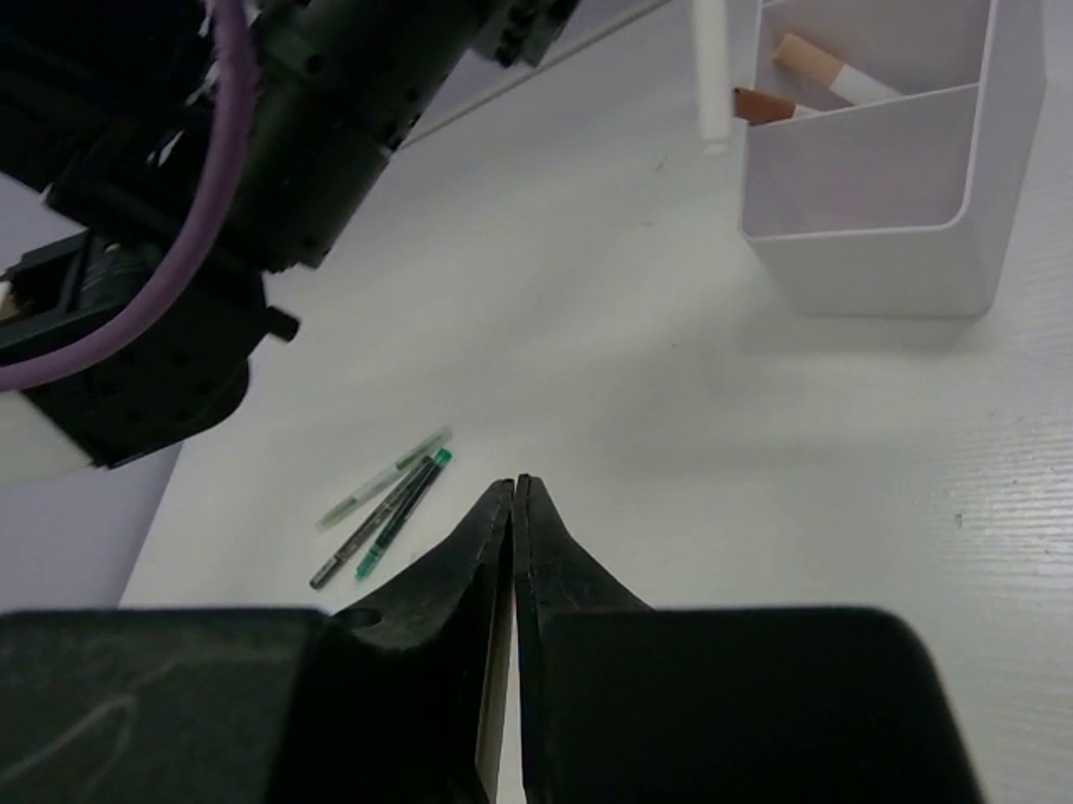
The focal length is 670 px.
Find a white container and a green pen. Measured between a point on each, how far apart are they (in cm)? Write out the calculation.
White container: at (881, 205), depth ≈ 30.4 cm
Green pen: at (441, 436), depth ≈ 49.4 cm
Difference in the image plane ≈ 25.8 cm
Depth difference = 49.4 − 30.4 = 19.0 cm
Total distance = √(difference in the image plane² + depth difference²) = √(25.8² + 19.0²) = 32.0 cm
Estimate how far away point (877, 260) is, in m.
0.28
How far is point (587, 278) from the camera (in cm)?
47.0
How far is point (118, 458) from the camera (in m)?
0.23
